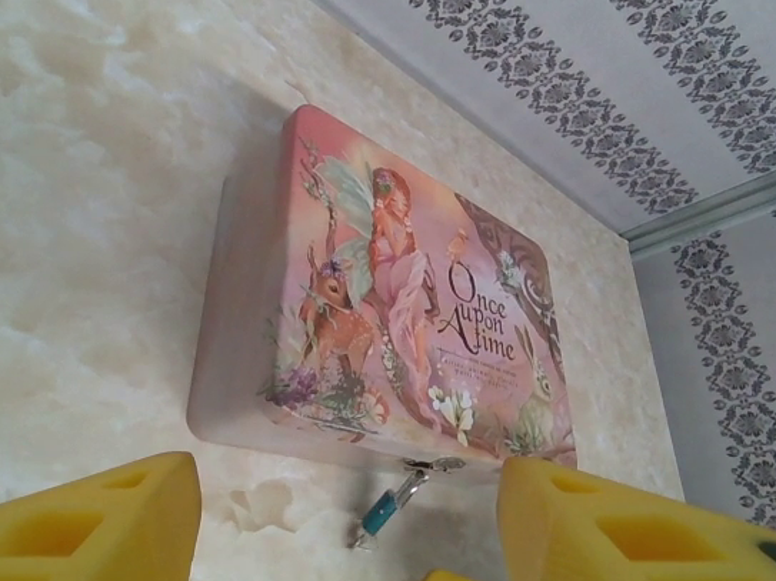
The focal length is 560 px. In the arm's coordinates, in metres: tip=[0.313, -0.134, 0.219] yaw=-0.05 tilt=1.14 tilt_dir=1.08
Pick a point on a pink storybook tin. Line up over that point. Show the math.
Pink storybook tin: at (377, 331)
Where the gripper would land: (8, 541)
Error right in the image ≈ 0.124 m
Error up in the image ≈ 0.102 m
Image right, in the arm's axes = (cos(yaw), sin(yaw)) = (cos(-0.05), sin(-0.05)) = (0.999, -0.050)
Image up, in the arm's axes = (-sin(yaw), cos(yaw)) = (0.050, 0.999)
Move = error right × image right + error up × image up = 0.124 × (0.999, -0.050) + 0.102 × (0.050, 0.999) = (0.129, 0.096) m
New position = tip + move = (0.313, -0.134) + (0.129, 0.096) = (0.442, -0.038) m
Length of the move = √(0.129² + 0.096²) = 0.161 m
Lined up already (within 0.02 m)? 0.161 ≥ 0.02, so no
